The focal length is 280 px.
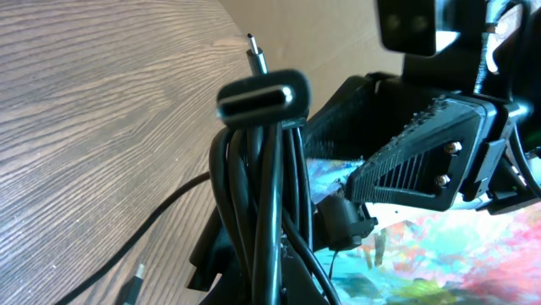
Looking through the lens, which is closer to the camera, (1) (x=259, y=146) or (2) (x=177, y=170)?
(1) (x=259, y=146)

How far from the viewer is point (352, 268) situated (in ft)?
4.265

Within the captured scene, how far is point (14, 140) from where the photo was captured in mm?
244

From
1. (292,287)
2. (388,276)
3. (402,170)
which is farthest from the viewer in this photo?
(388,276)

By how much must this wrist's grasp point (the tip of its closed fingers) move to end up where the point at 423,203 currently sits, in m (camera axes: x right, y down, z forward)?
(0.086, -0.005, 0.058)

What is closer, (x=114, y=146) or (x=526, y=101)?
(x=526, y=101)

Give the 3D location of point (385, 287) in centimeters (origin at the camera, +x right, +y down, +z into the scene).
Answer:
(54.6, 64.1, 130.2)

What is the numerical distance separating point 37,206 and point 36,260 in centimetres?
4.6

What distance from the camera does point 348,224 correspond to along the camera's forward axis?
0.418 metres

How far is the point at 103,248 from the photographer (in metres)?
0.263

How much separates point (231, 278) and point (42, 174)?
0.272 metres

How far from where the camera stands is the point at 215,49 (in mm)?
669

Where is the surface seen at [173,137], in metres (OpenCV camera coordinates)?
(-0.147, -0.023, 0.412)

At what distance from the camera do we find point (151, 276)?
0.289m

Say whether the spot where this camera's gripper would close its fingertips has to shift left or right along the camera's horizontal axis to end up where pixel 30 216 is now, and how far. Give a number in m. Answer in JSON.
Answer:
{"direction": "left", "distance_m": 0.201}

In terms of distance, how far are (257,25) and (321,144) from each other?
0.802 m

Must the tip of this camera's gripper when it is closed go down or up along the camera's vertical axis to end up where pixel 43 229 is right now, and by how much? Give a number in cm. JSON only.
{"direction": "down", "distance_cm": 3.1}

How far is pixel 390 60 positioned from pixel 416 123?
2.643 ft

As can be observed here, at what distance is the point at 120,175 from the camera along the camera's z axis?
0.312 meters

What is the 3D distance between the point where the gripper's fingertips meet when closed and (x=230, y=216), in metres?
0.027

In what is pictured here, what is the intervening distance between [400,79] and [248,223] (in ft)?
0.547

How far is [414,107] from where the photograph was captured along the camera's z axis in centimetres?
17.5

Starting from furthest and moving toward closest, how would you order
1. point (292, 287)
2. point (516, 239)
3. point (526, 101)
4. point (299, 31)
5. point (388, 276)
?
point (388, 276), point (516, 239), point (299, 31), point (526, 101), point (292, 287)

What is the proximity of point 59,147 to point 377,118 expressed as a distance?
0.299 meters

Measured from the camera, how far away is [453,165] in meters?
0.147

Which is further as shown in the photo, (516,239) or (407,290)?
(407,290)

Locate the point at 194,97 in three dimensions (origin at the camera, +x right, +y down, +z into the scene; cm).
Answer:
(-14.1, -10.1, 50.4)
